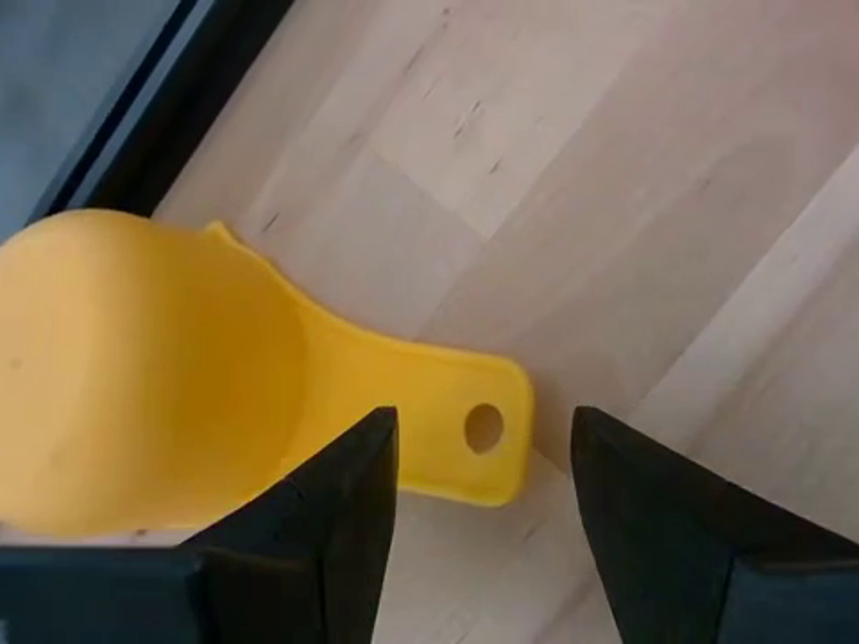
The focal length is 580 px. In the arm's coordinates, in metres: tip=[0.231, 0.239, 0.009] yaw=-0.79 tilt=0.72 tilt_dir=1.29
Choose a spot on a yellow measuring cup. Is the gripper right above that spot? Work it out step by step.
Yellow measuring cup: pixel (120, 365)
Where the gripper would land: (503, 434)
Error right in the picture ≈ -0.059 m
Error up in the picture ≈ 0.011 m
Picture right, in the arm's axes = (cos(yaw), sin(yaw)) = (cos(-0.79), sin(-0.79)) = (0.704, -0.710)
Picture up, in the arm's axes = (-sin(yaw), cos(yaw)) = (0.710, 0.704)
Move = error right × picture right + error up × picture up = -0.059 × (0.704, -0.710) + 0.011 × (0.710, 0.704) = (-0.034, 0.050) m
Goal = tip + move = (0.231, 0.239) + (-0.034, 0.050) = (0.197, 0.289) m
Distance to move = √((-0.034)² + 0.050²) = 0.060 m
Lined up (within 0.02 m)? 0.060 ≥ 0.02, so no
